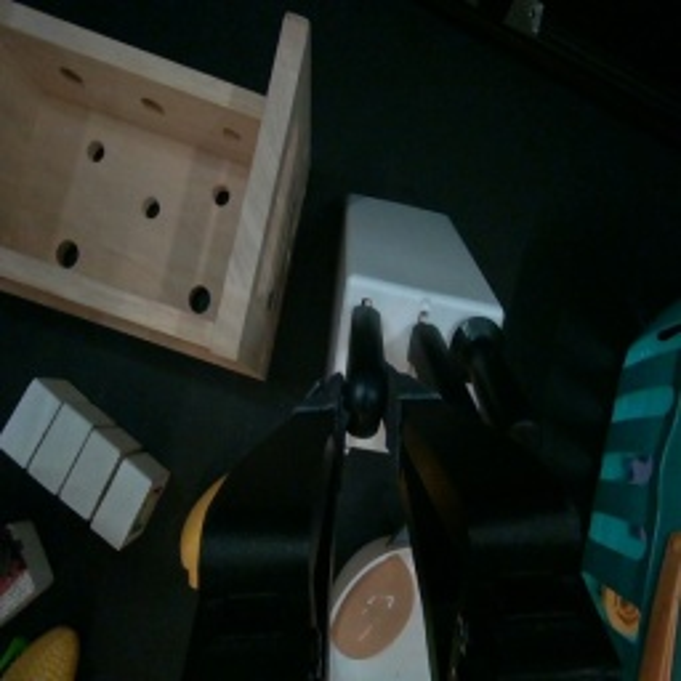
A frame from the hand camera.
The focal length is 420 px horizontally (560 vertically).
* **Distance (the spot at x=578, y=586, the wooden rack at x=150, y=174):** 32cm
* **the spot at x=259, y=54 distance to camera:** 33cm
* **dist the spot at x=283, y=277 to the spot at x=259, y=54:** 14cm
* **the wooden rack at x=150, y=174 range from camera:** 30cm
